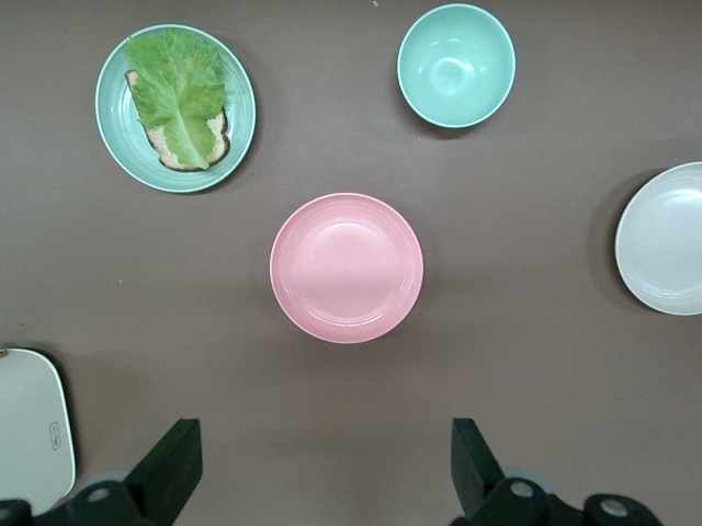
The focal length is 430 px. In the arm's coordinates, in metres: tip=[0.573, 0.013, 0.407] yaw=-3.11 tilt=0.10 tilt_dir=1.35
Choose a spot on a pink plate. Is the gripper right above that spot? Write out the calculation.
Pink plate: pixel (347, 265)
Spot straight below the gripper: (354, 256)
Gap right in the picture ≈ -0.010 m
Gap up in the picture ≈ -0.012 m
Picture right, in the arm's axes = (cos(yaw), sin(yaw)) = (cos(-3.11), sin(-3.11)) = (-1.000, -0.032)
Picture up, in the arm's axes = (-sin(yaw), cos(yaw)) = (0.032, -1.000)
Move = gap right × picture right + gap up × picture up = -0.010 × (-1.000, -0.032) + (-0.012) × (0.032, -1.000) = (0.010, 0.012) m
Goal = tip + move = (0.573, 0.013) + (0.010, 0.012) = (0.583, 0.025) m
Length of the move = √(0.010² + 0.012²) = 0.016 m
Lined up (within 0.02 m)? 0.016 < 0.02, so yes
